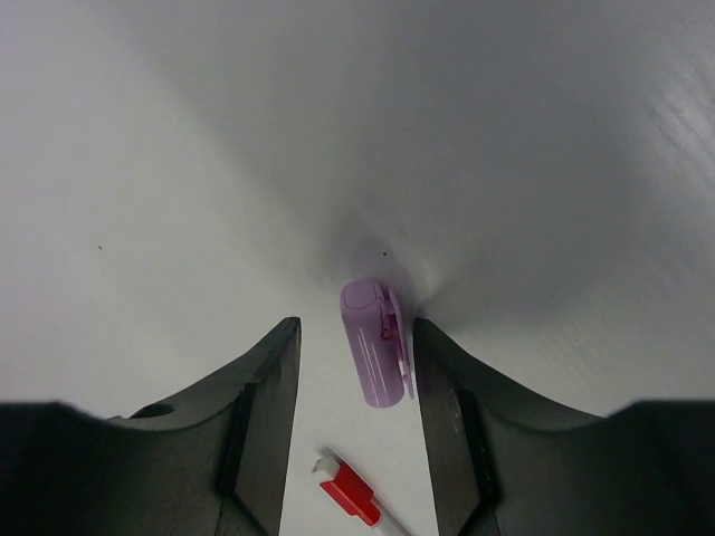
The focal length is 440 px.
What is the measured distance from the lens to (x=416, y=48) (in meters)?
0.108

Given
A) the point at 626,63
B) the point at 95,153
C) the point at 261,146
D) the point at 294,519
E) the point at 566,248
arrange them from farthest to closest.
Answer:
the point at 294,519 > the point at 95,153 > the point at 261,146 > the point at 566,248 > the point at 626,63

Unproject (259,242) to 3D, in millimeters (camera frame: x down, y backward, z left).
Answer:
(-11, -163, 38)

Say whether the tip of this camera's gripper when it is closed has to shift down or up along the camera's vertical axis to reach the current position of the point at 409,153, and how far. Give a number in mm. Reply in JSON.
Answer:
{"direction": "up", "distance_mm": 53}

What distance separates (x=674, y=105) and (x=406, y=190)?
0.216 feet

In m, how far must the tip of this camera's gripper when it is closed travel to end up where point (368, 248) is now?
0.028

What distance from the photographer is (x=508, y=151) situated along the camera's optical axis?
111 mm

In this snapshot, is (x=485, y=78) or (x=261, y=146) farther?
(x=261, y=146)

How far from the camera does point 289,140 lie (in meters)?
0.136

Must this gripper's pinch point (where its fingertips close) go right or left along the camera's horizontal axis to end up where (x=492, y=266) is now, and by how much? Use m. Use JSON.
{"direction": "right", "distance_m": 0.040}

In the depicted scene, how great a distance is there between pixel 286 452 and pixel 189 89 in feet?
0.385

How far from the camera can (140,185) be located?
0.174 meters

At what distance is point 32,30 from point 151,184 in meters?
0.066

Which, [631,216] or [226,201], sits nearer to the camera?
[631,216]

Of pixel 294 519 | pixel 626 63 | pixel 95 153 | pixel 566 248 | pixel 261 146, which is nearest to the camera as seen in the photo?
pixel 626 63

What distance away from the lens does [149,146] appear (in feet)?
0.529

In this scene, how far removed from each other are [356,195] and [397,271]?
0.028 metres

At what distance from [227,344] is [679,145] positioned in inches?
7.17

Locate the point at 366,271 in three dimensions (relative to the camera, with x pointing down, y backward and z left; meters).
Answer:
(0.000, -0.149, -0.002)

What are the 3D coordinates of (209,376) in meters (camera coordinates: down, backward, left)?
(0.023, -0.095, 0.033)

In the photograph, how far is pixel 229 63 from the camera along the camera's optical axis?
0.430 feet

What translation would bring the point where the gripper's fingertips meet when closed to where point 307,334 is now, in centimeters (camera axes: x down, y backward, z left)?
(0.6, -2.8, 2.0)

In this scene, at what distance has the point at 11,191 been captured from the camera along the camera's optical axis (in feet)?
0.706

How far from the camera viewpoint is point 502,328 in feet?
0.455

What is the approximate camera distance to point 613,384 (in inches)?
5.21

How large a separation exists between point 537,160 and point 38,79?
0.185 m

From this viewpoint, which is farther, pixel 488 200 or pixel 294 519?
pixel 294 519
